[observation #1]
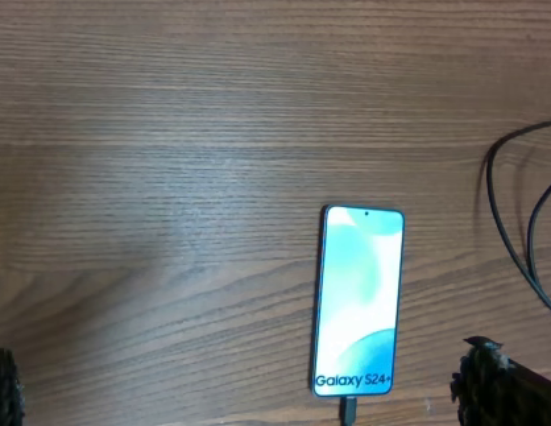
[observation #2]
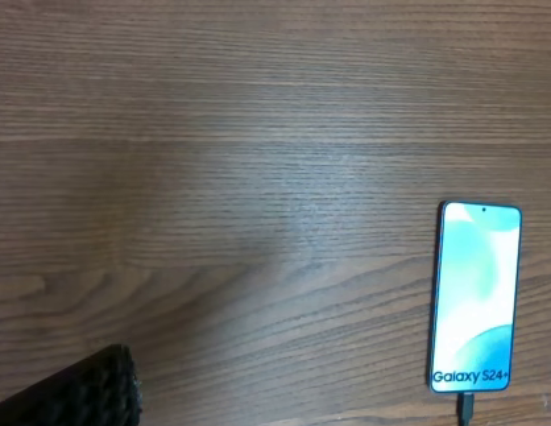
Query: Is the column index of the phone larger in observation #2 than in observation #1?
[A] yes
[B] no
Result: A
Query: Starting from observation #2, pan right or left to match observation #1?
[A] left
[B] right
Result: B
